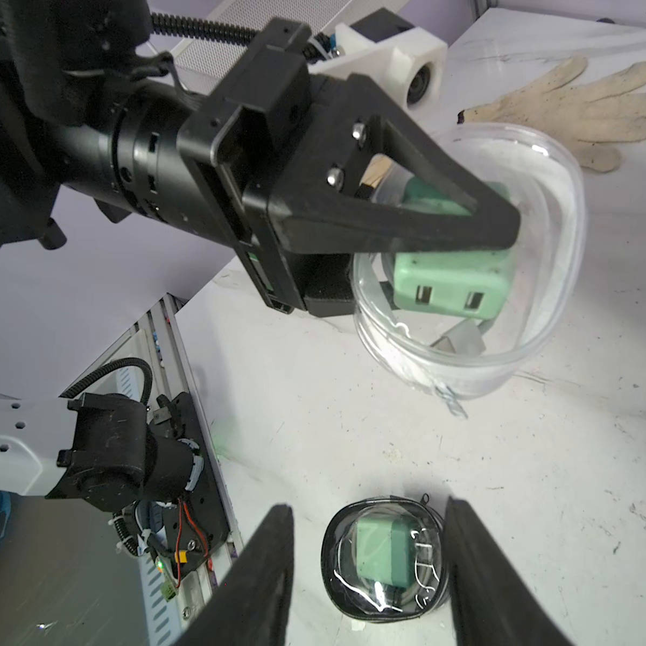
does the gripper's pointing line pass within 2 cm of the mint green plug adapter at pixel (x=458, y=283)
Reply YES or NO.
NO
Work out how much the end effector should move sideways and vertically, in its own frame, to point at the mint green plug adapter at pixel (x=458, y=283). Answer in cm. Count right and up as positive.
[3.1, 4.2]
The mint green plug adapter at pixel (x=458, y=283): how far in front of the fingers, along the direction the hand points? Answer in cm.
5.3
